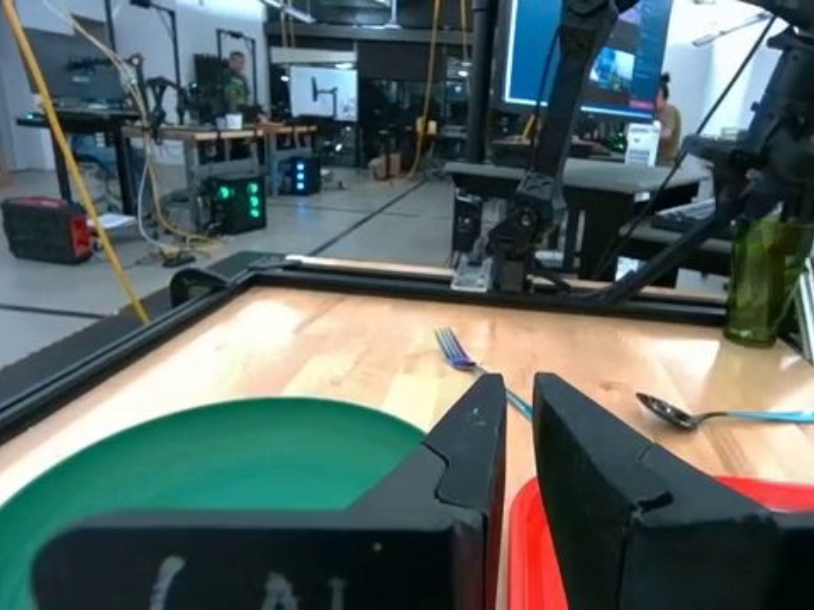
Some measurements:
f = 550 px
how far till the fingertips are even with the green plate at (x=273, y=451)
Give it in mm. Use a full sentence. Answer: The green plate at (x=273, y=451) lies ahead of the gripper tips, along the gripper axis, by 231 millimeters.
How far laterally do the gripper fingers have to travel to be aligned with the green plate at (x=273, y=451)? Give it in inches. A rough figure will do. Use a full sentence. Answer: Taken left-right from the claw, the green plate at (x=273, y=451) is located 6 inches left.
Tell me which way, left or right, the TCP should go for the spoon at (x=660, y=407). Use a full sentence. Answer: In this image, the spoon at (x=660, y=407) sits on the gripper's right.
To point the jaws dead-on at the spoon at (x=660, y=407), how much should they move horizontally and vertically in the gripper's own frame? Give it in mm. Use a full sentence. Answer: The alignment correction needed for the spoon at (x=660, y=407) in gripper coordinates is 160 millimeters right and 188 millimeters down.
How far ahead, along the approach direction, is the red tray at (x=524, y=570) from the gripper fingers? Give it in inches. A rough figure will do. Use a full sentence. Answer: Along the tool axis, the red tray at (x=524, y=570) sits beyond the tool tip by 5 inches.
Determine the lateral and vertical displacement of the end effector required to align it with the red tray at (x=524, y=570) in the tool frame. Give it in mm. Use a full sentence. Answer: The sideways and vertical offset from the gripper's axis to the red tray at (x=524, y=570) is 21 millimeters right and 173 millimeters down.
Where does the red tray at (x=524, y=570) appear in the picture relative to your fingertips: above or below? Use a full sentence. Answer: In the picture, the red tray at (x=524, y=570) is below the fingertips.
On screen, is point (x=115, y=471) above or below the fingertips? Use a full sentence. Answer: In the picture, point (x=115, y=471) is below the fingertips.
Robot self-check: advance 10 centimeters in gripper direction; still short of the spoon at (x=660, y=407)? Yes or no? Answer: Yes.
